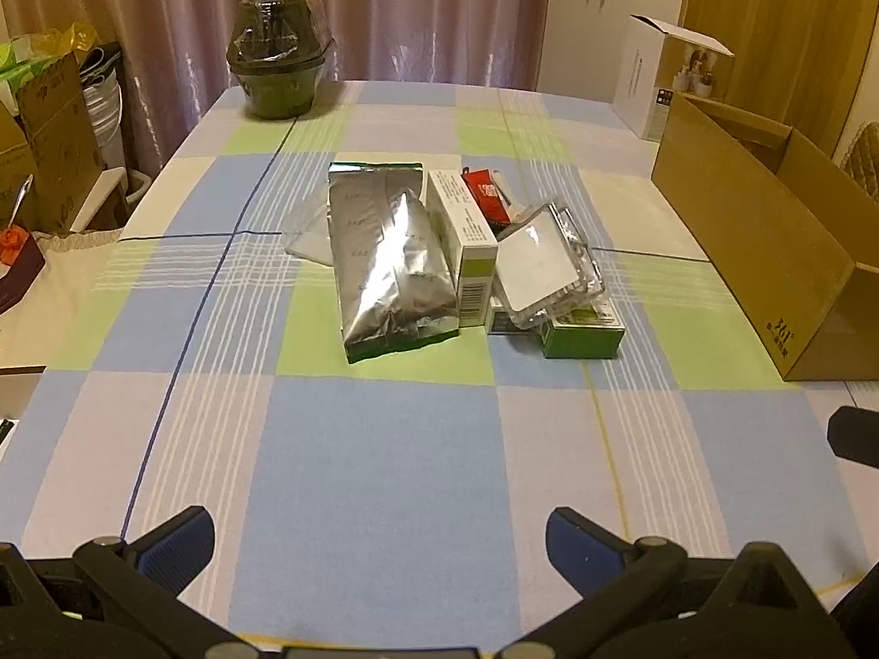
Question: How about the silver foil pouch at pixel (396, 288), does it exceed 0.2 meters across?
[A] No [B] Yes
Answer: [A] No

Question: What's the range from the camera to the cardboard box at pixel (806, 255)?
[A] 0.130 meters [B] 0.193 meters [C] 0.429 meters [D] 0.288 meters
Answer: [D] 0.288 meters

